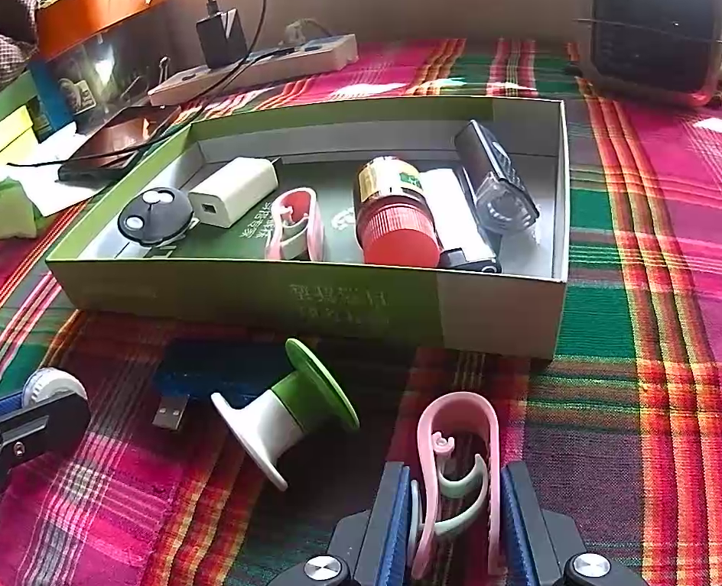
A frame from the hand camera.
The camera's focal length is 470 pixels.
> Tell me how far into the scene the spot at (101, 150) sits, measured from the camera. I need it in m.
0.379 meters
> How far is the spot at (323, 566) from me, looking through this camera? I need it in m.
0.075 meters
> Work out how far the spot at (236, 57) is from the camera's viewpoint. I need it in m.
0.499 meters
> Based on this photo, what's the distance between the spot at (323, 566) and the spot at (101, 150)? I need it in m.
0.429 meters
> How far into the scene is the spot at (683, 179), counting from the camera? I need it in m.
0.212 meters
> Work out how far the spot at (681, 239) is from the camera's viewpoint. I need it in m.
0.177 meters
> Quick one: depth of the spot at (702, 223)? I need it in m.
0.183 meters
